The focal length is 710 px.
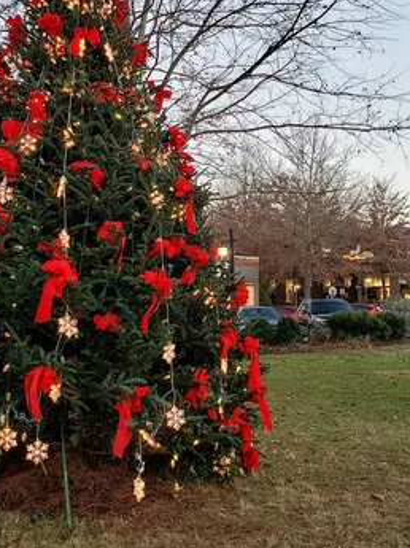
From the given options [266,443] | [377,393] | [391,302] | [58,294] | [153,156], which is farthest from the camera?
[391,302]

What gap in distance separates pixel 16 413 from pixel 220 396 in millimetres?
1288

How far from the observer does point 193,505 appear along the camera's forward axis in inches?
186

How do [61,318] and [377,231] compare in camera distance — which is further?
[377,231]

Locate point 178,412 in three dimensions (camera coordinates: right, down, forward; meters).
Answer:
(-0.16, 0.82, 4.31)

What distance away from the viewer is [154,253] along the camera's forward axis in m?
4.49

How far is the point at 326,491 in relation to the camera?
5150mm

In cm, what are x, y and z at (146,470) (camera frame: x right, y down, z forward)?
(-40, 135, 502)

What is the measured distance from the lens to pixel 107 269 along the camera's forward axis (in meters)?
4.29

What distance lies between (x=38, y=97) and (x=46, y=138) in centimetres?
28

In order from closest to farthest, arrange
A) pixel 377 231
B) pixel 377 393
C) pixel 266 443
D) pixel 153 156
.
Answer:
pixel 153 156
pixel 266 443
pixel 377 393
pixel 377 231

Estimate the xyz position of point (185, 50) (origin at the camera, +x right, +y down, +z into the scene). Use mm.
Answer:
(-260, -2922, 9042)

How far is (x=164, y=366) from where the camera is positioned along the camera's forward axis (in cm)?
470

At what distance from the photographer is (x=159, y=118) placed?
16.6ft

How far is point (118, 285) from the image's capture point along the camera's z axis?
14.5 feet

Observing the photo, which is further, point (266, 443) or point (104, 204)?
point (266, 443)

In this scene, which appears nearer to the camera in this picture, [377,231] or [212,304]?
[212,304]

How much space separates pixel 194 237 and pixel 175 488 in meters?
1.69

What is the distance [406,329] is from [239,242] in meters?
17.2

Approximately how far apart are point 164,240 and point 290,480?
7.04ft

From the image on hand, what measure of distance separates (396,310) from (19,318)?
747 inches

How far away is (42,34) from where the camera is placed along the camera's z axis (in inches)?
197

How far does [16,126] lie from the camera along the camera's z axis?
4.55 meters
